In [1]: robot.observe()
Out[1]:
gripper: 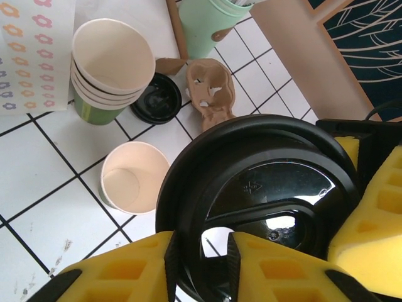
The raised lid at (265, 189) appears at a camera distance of 9.4 cm.
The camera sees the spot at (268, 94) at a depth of 62.4 cm.
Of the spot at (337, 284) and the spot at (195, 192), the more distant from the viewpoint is the spot at (195, 192).
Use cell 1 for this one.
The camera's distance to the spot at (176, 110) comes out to 43.5 cm.
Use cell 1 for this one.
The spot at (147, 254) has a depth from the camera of 7.3 cm.
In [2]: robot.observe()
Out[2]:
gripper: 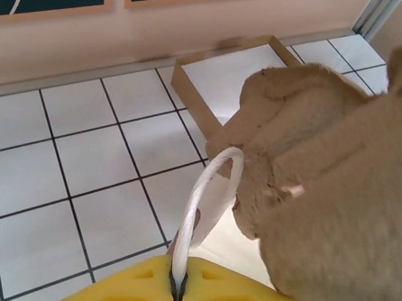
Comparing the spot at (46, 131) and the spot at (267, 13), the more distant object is the spot at (267, 13).
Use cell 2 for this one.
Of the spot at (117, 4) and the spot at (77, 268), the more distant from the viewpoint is the spot at (117, 4).
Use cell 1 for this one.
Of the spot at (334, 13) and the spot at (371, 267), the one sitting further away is the spot at (334, 13).
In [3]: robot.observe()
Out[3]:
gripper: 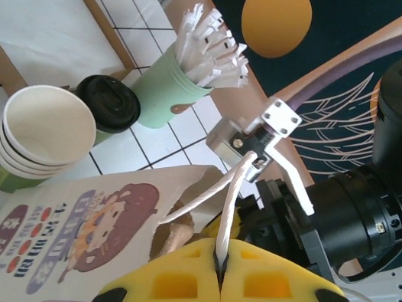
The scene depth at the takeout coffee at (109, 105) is 41.5 cm.
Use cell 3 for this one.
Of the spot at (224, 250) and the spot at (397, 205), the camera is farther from the spot at (397, 205).
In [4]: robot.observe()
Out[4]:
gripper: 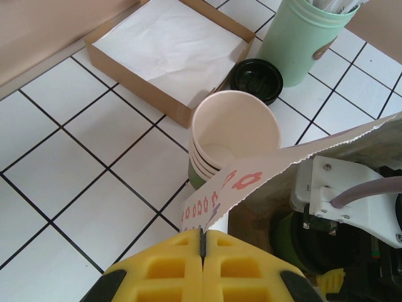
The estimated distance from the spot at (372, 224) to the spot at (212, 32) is 40.1 cm.
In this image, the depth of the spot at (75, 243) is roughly 31.8 cm.
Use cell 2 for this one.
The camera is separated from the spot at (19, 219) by 43.1 cm.
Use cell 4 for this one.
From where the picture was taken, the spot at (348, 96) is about 49.3 cm away.
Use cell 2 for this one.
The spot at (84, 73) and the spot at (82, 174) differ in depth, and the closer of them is the spot at (82, 174).
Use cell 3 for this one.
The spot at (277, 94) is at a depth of 76.9 cm.
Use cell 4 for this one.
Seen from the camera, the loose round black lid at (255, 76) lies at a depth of 44.9 cm.
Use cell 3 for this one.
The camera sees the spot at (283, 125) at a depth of 17.3 cm.
